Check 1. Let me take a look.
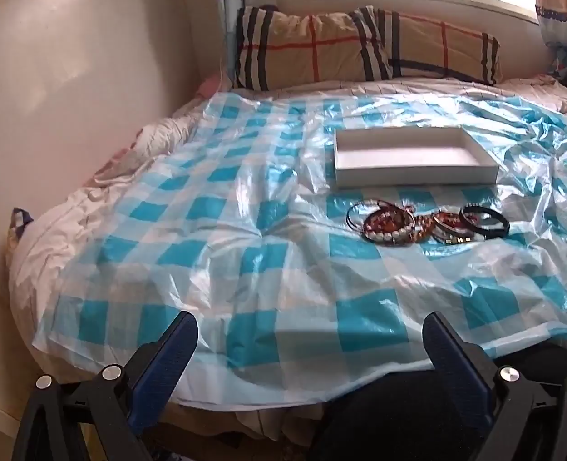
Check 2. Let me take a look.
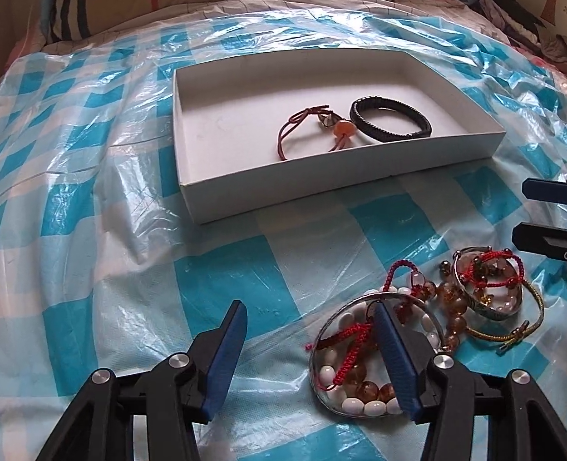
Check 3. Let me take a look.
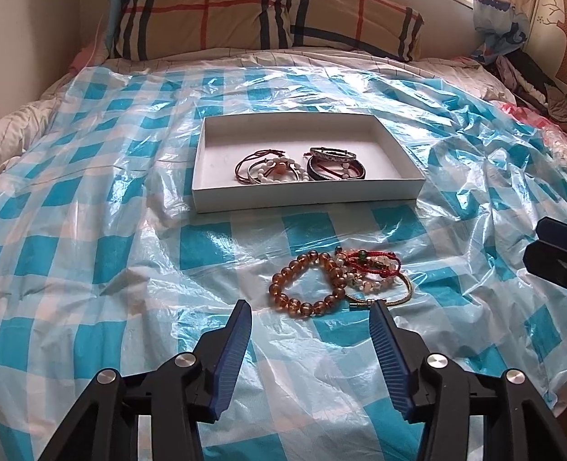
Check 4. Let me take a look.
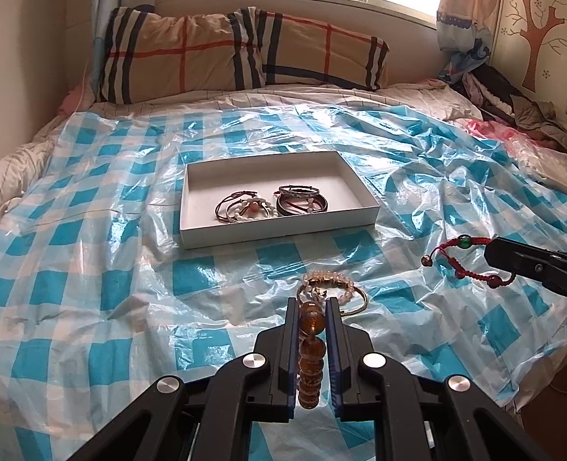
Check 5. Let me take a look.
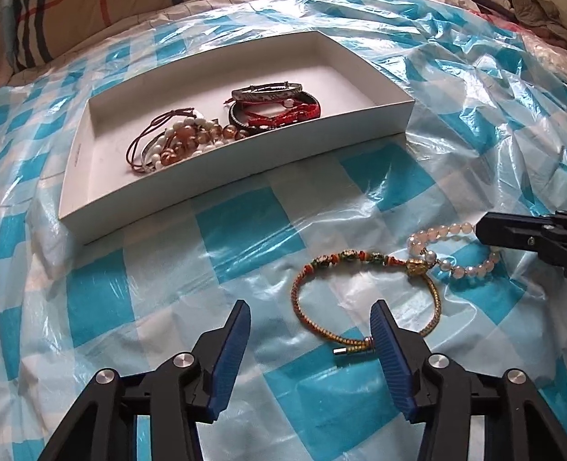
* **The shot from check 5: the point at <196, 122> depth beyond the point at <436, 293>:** 86 mm
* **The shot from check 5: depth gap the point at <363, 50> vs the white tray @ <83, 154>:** 96 mm
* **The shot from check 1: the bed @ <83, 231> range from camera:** 442 mm
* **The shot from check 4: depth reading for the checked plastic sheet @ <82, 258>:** 324 mm
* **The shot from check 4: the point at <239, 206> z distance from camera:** 430 mm
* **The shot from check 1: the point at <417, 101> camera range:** 769 mm
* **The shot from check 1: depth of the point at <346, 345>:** 217 mm
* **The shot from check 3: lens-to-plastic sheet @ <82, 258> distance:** 253 mm
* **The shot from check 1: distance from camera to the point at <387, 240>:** 328 mm
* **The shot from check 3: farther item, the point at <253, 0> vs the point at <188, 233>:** the point at <253, 0>
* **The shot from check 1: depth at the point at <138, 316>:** 275 mm
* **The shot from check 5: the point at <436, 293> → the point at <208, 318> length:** 129 mm
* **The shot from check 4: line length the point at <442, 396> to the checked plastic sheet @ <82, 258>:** 425 mm
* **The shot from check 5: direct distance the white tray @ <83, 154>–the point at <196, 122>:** 118 mm
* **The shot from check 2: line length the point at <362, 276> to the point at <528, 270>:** 141 mm
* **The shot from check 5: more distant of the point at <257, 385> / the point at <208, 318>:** the point at <208, 318>
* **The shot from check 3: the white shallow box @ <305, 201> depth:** 327 mm
